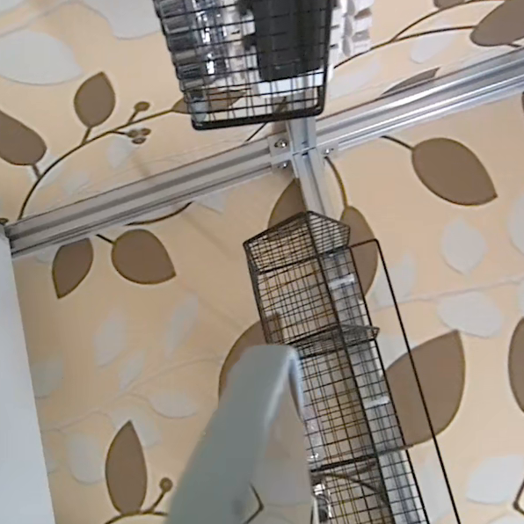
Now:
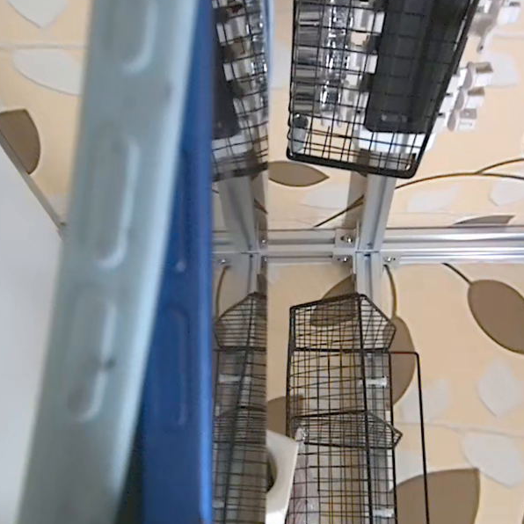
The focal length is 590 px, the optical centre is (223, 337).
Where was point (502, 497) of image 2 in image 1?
[485, 348]
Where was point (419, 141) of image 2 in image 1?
[319, 76]
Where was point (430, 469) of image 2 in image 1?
[413, 344]
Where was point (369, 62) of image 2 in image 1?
[247, 27]
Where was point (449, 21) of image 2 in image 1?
out of view
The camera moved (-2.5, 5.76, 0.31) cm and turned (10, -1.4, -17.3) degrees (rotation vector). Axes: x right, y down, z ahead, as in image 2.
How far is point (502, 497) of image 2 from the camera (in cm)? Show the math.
Match in image 1: (485, 348)
Lens distortion: small, but non-square pixels can throw off triangulation
Estimated depth ≈ 68.0 cm
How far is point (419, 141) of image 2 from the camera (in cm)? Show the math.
Match in image 1: (319, 76)
Lens distortion: small, but non-square pixels can throw off triangulation
Estimated depth ≈ 37.2 cm
